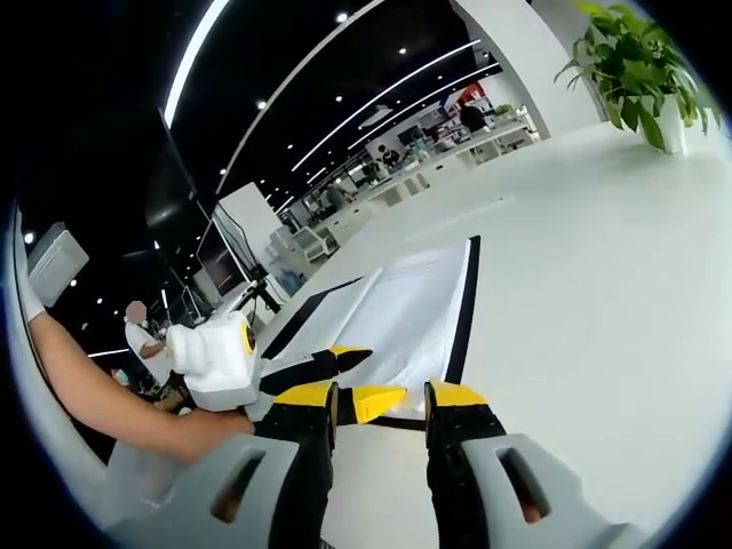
The distance from the camera to the spot at pixel (x=414, y=316) is 0.285 metres.
Of the spot at pixel (x=536, y=126) and the spot at pixel (x=216, y=243), the camera is closer to the spot at pixel (x=216, y=243).
From where the picture was taken, the spot at pixel (x=451, y=333) is about 0.227 metres away.
Between the spot at pixel (x=451, y=333) and the spot at pixel (x=477, y=405), the distance is 0.153 metres.
Along the camera's viewing axis, the spot at pixel (x=440, y=268) is 0.350 metres out.
The segment joining the spot at pixel (x=536, y=126) and the spot at pixel (x=216, y=243) has a length of 3.179 metres.
The spot at pixel (x=230, y=455) is at a depth of 0.044 metres.
The distance from the camera to the spot at pixel (x=477, y=405) is 0.078 metres.
